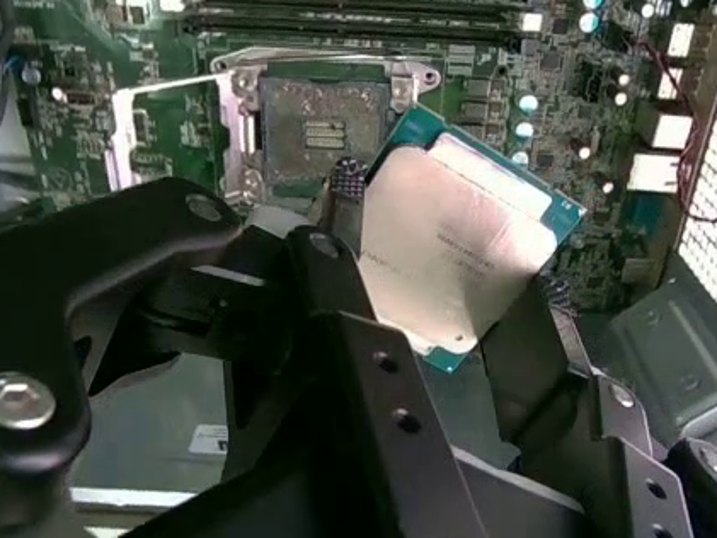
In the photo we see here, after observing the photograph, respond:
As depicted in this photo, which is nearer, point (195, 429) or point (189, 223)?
point (189, 223)

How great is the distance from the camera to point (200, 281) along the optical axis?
4.00 inches

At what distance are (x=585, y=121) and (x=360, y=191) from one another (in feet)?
0.695

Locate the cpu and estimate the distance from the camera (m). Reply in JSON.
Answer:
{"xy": [457, 239], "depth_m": 0.143}

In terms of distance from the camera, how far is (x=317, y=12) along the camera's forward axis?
11.67 inches

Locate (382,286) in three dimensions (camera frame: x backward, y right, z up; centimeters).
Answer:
(-15.0, 0.5, -0.4)

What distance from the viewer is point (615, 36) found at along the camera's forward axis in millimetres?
293

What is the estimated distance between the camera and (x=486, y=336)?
15.6 cm

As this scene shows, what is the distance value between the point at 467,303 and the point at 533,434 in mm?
37

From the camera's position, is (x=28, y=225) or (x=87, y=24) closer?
(x=28, y=225)

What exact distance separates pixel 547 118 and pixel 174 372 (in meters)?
0.208

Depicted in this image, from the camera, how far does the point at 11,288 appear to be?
0.252 ft

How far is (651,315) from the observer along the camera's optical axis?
0.288m

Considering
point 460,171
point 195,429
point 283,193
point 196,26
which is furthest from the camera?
point 283,193

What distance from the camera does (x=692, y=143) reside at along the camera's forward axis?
0.286 m

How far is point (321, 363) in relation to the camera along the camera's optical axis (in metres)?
0.087

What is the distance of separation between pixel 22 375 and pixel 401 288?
93 mm

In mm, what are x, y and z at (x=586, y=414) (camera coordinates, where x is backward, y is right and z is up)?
(-111, 38, -24)
